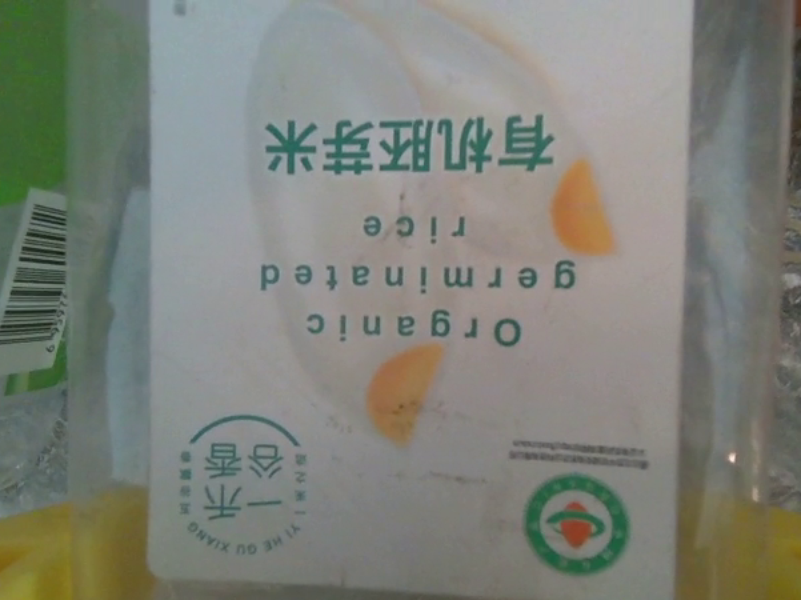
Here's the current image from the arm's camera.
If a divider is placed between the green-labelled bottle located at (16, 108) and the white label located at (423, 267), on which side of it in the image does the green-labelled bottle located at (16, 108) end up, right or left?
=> left
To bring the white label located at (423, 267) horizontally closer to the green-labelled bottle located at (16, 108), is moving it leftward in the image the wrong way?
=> no
